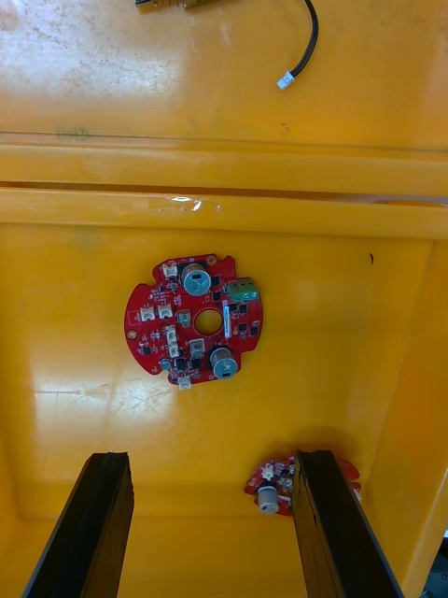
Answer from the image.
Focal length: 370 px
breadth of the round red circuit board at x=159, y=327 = 0.091 meters
